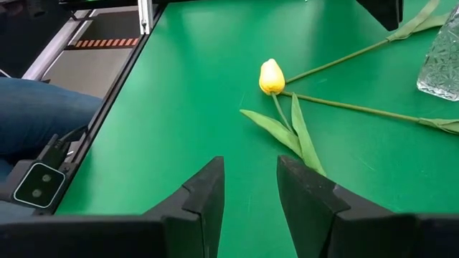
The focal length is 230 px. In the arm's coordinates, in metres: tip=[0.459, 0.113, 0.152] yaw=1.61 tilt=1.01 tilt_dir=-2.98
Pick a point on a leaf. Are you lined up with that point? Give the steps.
Leaf: pixel (308, 151)
Going straight down, the gripper lands at: (268, 234)
Gap right in the picture ≈ 0.051 m
Gap up in the picture ≈ 0.077 m
Picture right, in the arm's axes = (cos(yaw), sin(yaw)) = (cos(1.61), sin(1.61)) = (-0.039, 0.999)
Picture up, in the arm's axes = (-sin(yaw), cos(yaw)) = (-0.999, -0.039)
Move = gap right · picture right + gap up · picture up = 0.051 · (-0.039, 0.999) + 0.077 · (-0.999, -0.039) = (-0.079, 0.048) m
Goal = tip + move = (0.459, 0.113) + (-0.079, 0.048) = (0.380, 0.161) m
Length of the move = √((-0.079)² + 0.048²) = 0.092 m
Lined up (within 0.02 m)? 0.092 ≥ 0.02, so no
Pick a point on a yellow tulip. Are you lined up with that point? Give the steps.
Yellow tulip: pixel (271, 75)
Going straight down, the gripper lands at: (268, 234)
Gap right in the picture ≈ 0.023 m
Gap up in the picture ≈ 0.173 m
Picture right, in the arm's axes = (cos(yaw), sin(yaw)) = (cos(1.61), sin(1.61)) = (-0.039, 0.999)
Picture up, in the arm's axes = (-sin(yaw), cos(yaw)) = (-0.999, -0.039)
Move = gap right · picture right + gap up · picture up = 0.023 · (-0.039, 0.999) + 0.173 · (-0.999, -0.039) = (-0.174, 0.016) m
Goal = tip + move = (0.459, 0.113) + (-0.174, 0.016) = (0.285, 0.129) m
Length of the move = √((-0.174)² + 0.016²) = 0.175 m
Lined up (within 0.02 m)? 0.175 ≥ 0.02, so no
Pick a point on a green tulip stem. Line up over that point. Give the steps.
Green tulip stem: pixel (273, 94)
Going straight down, the gripper lands at: (268, 234)
Gap right in the picture ≈ 0.023 m
Gap up in the picture ≈ 0.158 m
Picture right, in the arm's axes = (cos(yaw), sin(yaw)) = (cos(1.61), sin(1.61)) = (-0.039, 0.999)
Picture up, in the arm's axes = (-sin(yaw), cos(yaw)) = (-0.999, -0.039)
Move = gap right · picture right + gap up · picture up = 0.023 · (-0.039, 0.999) + 0.158 · (-0.999, -0.039) = (-0.159, 0.017) m
Goal = tip + move = (0.459, 0.113) + (-0.159, 0.017) = (0.300, 0.130) m
Length of the move = √((-0.159)² + 0.017²) = 0.160 m
Already lined up (within 0.02 m)? 0.160 ≥ 0.02, so no
